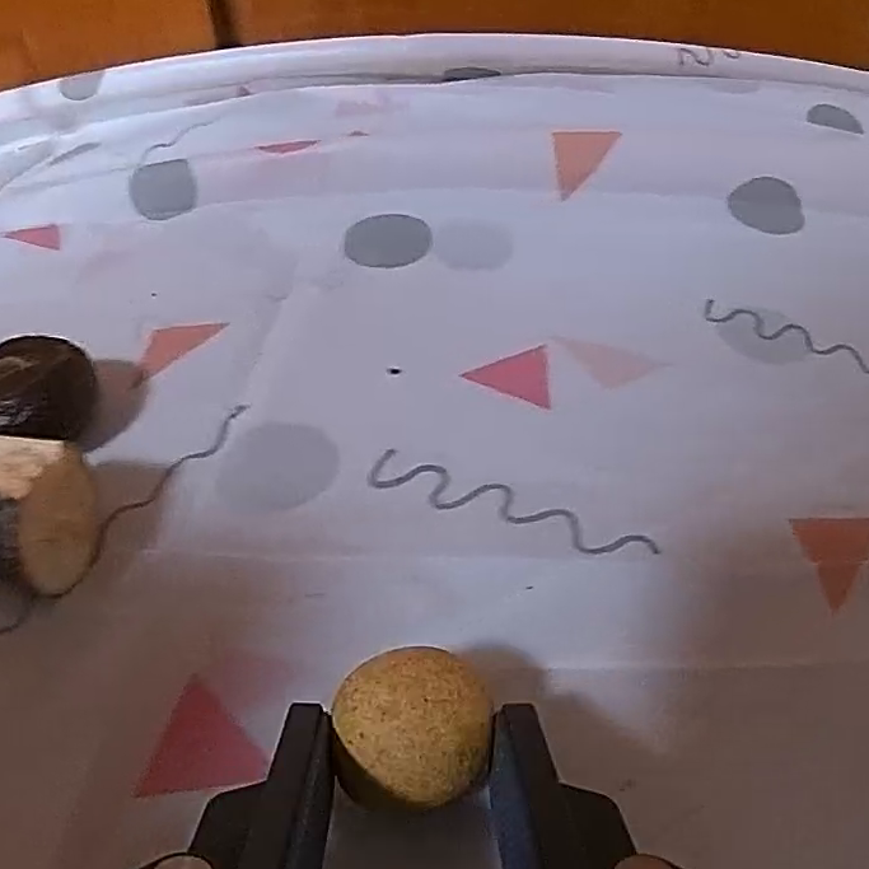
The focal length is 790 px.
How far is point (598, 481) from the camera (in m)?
0.18
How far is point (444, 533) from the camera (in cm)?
17.1
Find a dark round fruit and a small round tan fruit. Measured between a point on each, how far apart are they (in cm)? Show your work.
Dark round fruit: pixel (23, 389), depth: about 18.4 cm
Small round tan fruit: pixel (411, 730), depth: about 11.1 cm
Offset in the image plane: about 11.9 cm
Depth offset = 18.4 - 11.1 = 7.3 cm
Straight-line distance = sqrt(offset in the image plane^2 + depth offset^2) = sqrt(11.9^2 + 7.3^2) = 14.0 cm
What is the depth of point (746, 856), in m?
0.11
